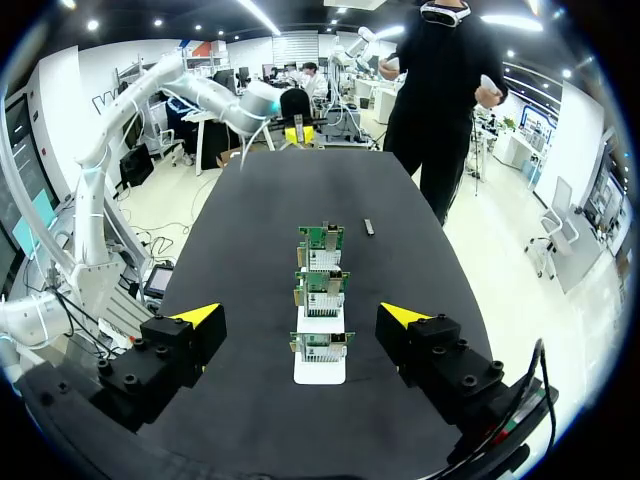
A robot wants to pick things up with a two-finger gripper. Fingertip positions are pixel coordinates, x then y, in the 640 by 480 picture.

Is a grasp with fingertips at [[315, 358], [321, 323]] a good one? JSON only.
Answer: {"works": true}

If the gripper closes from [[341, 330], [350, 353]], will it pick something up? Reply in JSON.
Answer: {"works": true}

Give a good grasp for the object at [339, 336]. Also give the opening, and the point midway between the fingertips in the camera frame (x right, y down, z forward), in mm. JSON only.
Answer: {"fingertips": [[328, 366], [332, 321]], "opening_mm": 55, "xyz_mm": [24, 120, 209]}

